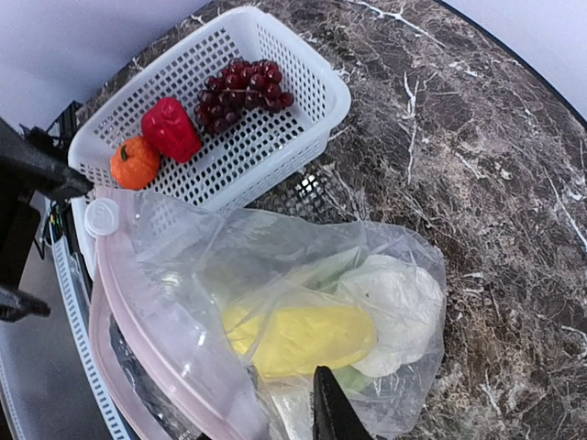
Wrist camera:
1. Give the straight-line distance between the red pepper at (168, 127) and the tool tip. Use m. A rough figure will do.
0.38
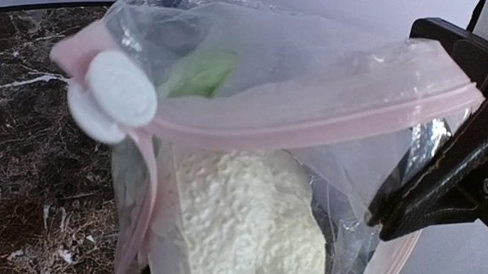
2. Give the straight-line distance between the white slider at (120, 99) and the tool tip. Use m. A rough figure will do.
0.07
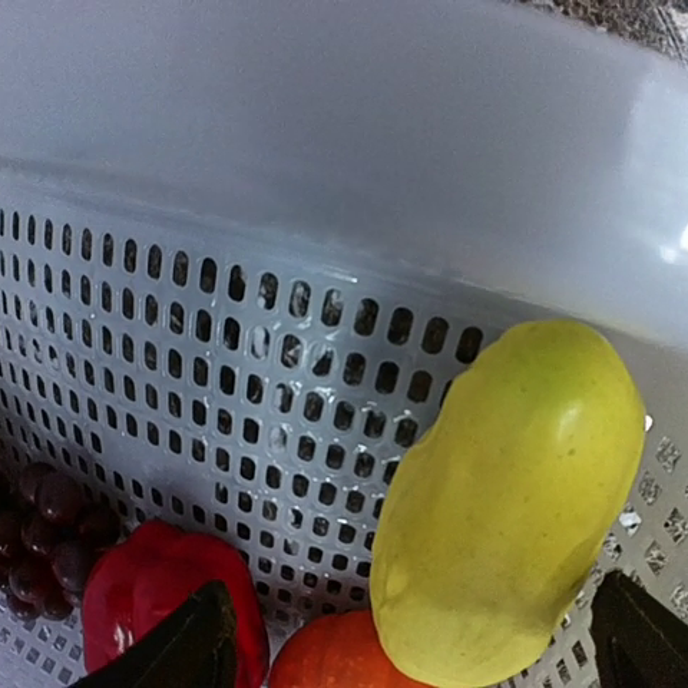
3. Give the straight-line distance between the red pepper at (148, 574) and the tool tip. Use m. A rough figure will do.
0.10
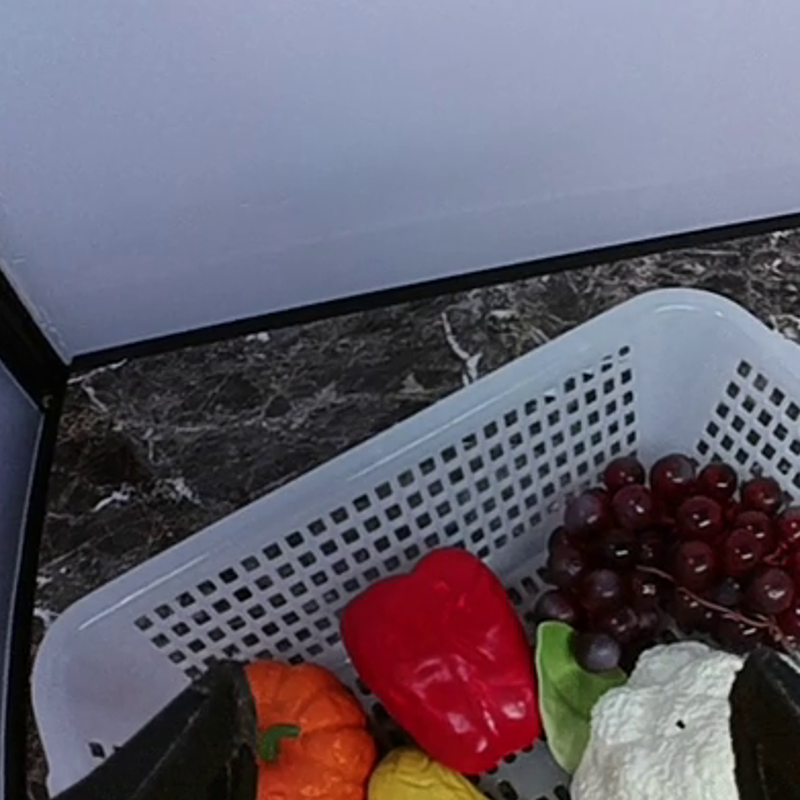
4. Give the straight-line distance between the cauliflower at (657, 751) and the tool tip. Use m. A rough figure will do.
0.17
